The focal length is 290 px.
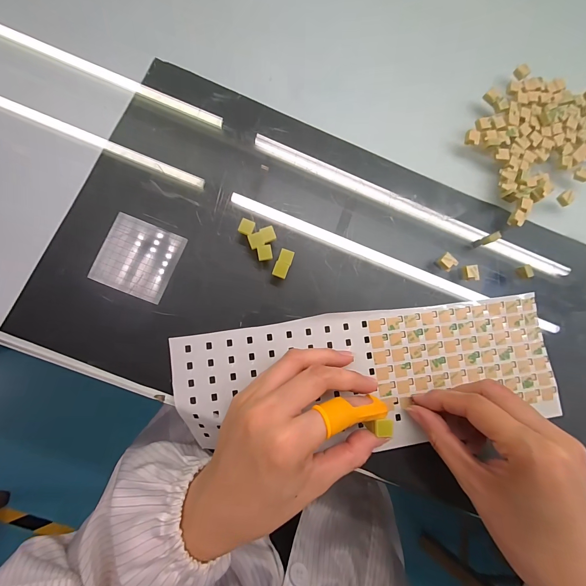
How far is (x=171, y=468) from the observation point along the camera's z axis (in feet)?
0.700

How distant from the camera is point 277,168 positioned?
0.969m

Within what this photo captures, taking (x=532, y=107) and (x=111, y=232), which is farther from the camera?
(x=111, y=232)

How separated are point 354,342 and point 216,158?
94.2 centimetres

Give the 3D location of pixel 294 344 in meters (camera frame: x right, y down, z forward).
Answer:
(0.001, 0.038, 0.214)

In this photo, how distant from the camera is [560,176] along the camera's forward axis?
26.3 cm

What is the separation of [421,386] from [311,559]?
0.233 m

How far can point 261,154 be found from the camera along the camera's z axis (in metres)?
0.947

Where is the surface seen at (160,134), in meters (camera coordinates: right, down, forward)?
(-0.402, -0.484, 0.879)

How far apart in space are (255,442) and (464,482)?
0.133 metres

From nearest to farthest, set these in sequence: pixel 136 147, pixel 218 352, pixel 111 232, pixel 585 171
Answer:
pixel 218 352 < pixel 585 171 < pixel 136 147 < pixel 111 232

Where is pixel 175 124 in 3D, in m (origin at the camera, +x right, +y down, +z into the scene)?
(-0.358, -0.516, 0.879)

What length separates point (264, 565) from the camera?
0.279 m

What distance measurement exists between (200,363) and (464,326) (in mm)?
205

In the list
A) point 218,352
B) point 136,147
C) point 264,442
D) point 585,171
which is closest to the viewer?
point 264,442

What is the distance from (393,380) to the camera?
0.720ft

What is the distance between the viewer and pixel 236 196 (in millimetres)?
877

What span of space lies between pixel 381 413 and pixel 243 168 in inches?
38.04

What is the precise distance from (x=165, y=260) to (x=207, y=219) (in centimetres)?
162.2

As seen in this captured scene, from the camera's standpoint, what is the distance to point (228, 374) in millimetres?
205

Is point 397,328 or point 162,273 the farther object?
point 162,273

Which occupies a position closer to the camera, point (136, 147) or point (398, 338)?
point (398, 338)

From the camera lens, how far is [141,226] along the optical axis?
8.117 ft
